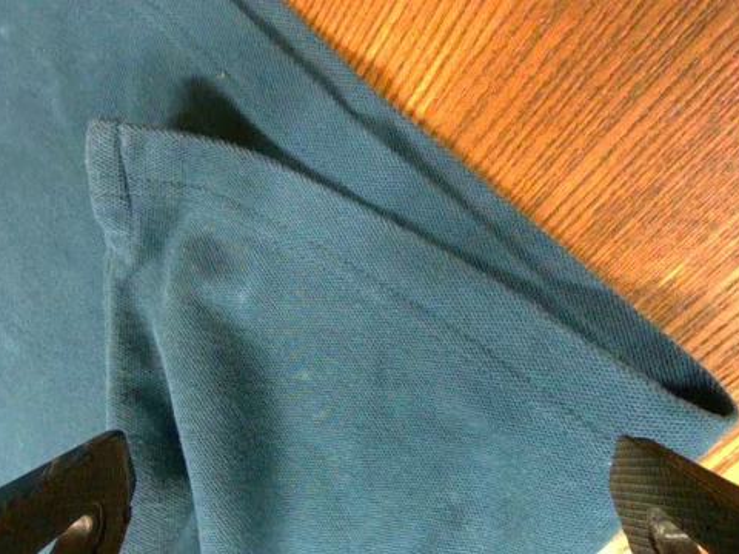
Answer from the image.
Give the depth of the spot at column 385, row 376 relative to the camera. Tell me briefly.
It's about 154 millimetres away.

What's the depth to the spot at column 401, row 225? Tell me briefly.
Around 146 millimetres.

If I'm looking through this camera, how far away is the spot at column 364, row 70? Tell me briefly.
It's about 144 millimetres away.

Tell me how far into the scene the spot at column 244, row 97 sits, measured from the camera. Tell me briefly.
Depth: 155 millimetres.

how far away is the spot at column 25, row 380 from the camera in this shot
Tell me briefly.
206 millimetres or so.

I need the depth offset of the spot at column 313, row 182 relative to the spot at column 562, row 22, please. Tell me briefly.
My estimate is 25 millimetres.

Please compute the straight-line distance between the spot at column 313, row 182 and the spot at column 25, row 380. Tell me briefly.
Looks like 153 millimetres.

